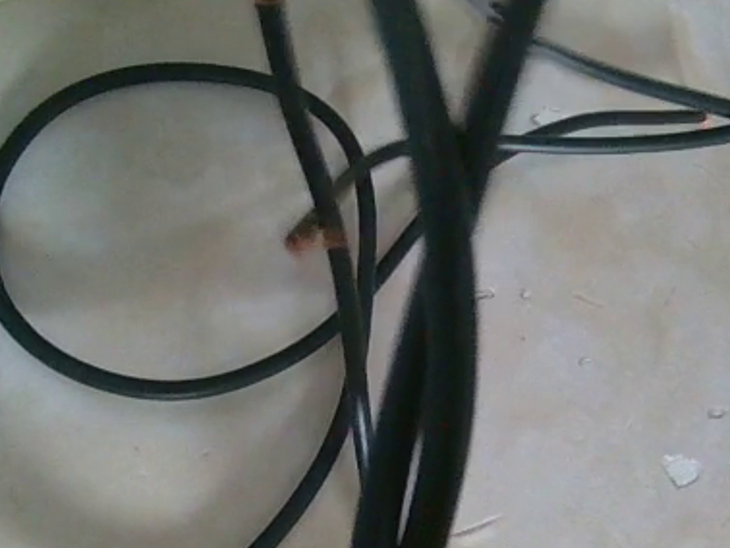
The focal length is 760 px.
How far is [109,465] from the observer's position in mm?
113

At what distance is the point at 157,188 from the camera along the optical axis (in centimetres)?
13.5

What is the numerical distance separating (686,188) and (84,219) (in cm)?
12.8

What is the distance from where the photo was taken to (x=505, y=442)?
5.26 inches

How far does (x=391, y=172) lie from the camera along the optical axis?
0.151 metres

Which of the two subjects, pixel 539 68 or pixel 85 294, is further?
pixel 539 68

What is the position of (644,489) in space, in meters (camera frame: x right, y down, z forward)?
(0.052, 0.040, 0.138)

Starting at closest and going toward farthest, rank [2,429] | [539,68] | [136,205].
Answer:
[2,429] → [136,205] → [539,68]

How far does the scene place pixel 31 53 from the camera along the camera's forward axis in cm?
13.9

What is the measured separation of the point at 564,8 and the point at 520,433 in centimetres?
10.5

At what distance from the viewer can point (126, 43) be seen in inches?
5.73

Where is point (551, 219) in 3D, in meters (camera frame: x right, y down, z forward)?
(0.038, -0.011, 0.158)

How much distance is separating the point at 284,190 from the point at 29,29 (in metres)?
0.053

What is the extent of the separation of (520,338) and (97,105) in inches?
3.46

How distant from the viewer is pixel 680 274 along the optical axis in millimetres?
162

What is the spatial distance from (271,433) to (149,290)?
31 millimetres

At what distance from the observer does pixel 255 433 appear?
0.122 meters

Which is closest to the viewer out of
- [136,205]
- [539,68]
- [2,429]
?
[2,429]

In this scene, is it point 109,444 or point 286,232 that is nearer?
point 109,444

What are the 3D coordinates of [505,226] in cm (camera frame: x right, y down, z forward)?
(2.8, -0.9, 15.3)

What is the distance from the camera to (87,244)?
127 millimetres

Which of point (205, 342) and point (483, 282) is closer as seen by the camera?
point (205, 342)
